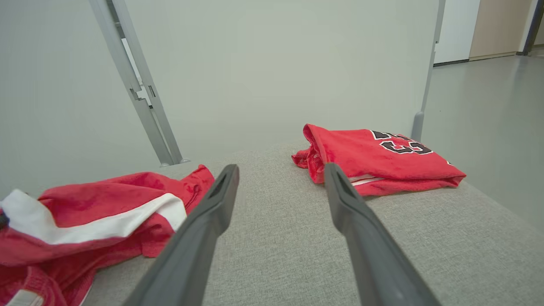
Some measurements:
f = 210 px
Q1. How much distance separates the camera from the garment seen at x=95, y=214 (cm)?
A1. 23.0 cm.

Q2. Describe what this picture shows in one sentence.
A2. A gripper's two dark fingers reach over a grey fabric-like surface with a pale panel behind it, with a piece of red and white clothing on the left and a folded red one on the right.

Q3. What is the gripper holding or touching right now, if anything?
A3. Nothing; it's empty

Q4. Which one is closer to the lens, the spot at pixel x=106, y=157 or the spot at pixel x=346, y=222, in this image?
A4. The spot at pixel x=346, y=222.

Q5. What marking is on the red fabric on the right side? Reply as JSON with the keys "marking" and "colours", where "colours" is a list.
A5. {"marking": "printed number-like characters", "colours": ["black", "white"]}

